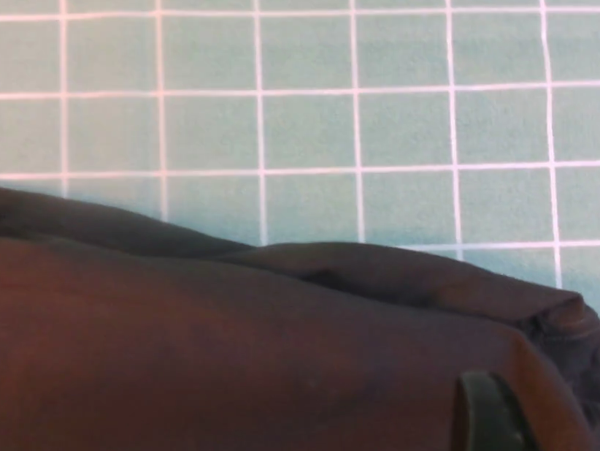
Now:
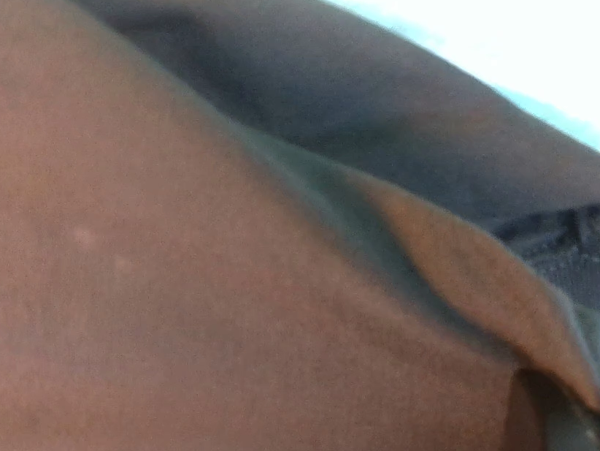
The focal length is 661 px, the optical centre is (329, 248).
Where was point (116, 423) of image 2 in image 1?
out of view
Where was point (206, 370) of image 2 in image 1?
out of view
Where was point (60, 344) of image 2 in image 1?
out of view
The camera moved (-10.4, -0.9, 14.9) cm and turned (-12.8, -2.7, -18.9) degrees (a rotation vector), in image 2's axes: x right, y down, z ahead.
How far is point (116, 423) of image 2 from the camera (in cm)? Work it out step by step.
Match in image 1: out of view, so can't triangulate
Estimated depth ≈ 15.9 cm
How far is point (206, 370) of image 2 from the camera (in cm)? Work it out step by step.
Match in image 1: out of view, so can't triangulate
Estimated depth ≈ 15.6 cm
